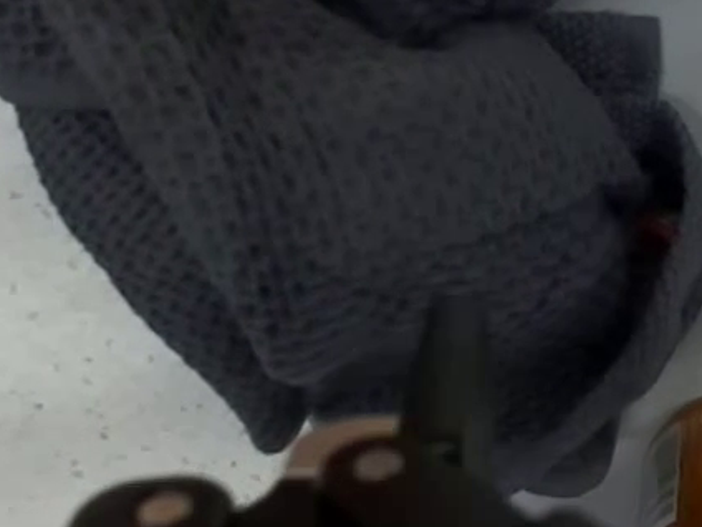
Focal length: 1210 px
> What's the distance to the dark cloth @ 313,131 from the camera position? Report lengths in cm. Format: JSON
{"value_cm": 23.1}
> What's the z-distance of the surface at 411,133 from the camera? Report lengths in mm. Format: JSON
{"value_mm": 235}
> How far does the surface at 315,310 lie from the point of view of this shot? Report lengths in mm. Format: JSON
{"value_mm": 238}
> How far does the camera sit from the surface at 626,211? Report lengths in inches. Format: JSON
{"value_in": 10.8}
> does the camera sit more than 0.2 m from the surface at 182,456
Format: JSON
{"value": true}
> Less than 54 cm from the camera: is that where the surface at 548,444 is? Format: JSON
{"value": true}
